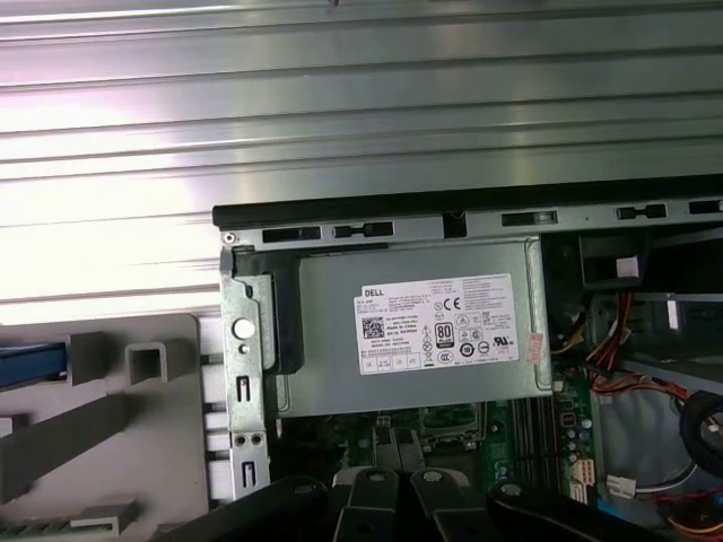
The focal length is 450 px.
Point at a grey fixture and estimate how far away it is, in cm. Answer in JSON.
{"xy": [123, 394], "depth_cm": 36.2}
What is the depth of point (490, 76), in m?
0.386
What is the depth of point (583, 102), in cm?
38.7
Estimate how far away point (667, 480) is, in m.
0.367
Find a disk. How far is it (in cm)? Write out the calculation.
Pixel: (28, 360)
Opposite edges: (31, 346), (34, 382)
Size in the image = √((34 - 31)² + (382 - 346)²) = 36 px
Physical size ≈ 2.4 cm
Depth = focal length × physical size / size in the image = 450 × 2.4 / 36 = 30.0 cm
